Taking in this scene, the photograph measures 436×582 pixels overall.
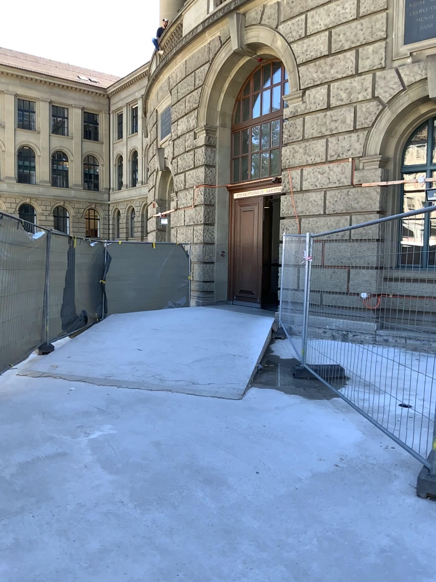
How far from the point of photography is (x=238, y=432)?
425 centimetres

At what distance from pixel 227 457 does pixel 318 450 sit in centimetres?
76

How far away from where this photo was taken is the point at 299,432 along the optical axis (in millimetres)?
4293

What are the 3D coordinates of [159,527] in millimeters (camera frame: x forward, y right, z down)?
(2674, -332, 1315)

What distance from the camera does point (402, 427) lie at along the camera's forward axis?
3848 millimetres

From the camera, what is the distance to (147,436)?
13.3ft

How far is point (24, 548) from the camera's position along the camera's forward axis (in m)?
2.47

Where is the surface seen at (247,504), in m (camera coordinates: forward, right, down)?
(2.95, 0.17, 1.31)

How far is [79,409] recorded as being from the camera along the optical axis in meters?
4.72

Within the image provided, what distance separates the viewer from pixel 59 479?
127 inches

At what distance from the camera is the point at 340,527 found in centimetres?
275

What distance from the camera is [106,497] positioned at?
2986mm

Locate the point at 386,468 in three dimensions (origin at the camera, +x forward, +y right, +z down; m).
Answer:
(3.59, 1.24, 1.33)

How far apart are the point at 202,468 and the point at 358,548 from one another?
4.07ft
